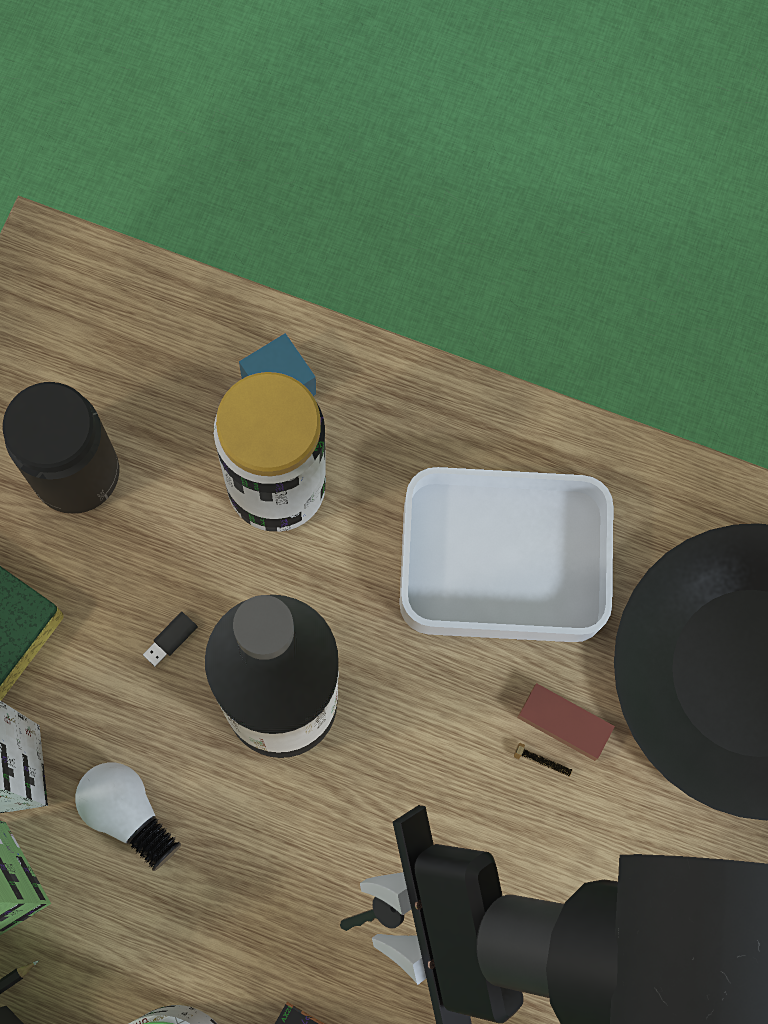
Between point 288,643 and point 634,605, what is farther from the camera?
point 634,605

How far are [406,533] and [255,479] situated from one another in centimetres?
14.3

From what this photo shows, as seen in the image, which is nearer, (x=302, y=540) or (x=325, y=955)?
(x=325, y=955)

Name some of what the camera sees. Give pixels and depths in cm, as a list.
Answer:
- USB stick [170, 639]: 107.6 cm
- jar [61, 447]: 99.6 cm

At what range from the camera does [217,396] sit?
112.9cm

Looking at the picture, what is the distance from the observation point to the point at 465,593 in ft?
3.60

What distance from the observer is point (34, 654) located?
1.07 meters

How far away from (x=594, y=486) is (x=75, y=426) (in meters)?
0.36

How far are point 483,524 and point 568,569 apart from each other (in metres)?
0.07

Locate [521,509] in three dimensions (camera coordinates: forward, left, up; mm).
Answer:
(1113, -97, 2)

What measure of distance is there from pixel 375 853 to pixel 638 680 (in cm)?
21.3

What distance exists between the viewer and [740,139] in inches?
73.62

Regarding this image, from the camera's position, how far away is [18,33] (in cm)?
187.4

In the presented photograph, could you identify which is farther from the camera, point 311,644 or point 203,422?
point 203,422

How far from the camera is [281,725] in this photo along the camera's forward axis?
887 millimetres

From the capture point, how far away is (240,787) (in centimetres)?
106.2

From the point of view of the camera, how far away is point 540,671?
1088 mm

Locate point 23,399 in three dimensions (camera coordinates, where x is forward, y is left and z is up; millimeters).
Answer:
(1003, 229, 72)
